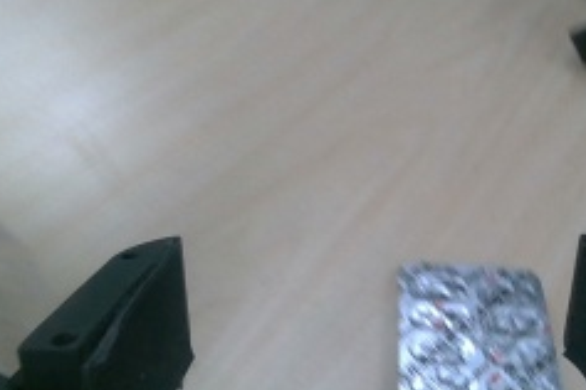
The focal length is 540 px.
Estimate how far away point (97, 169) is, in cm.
26.4
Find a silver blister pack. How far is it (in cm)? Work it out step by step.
Location: (480, 371)
Opposite edges: (399, 381), (560, 381)
Size in pixels = 560 - 399 = 161 px
True size ≈ 5.8 cm
Distance from the camera = focal length × true size / size in pixels = 540 × 5.8 / 161 = 19.5 cm
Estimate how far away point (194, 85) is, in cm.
30.4
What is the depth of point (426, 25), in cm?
34.3
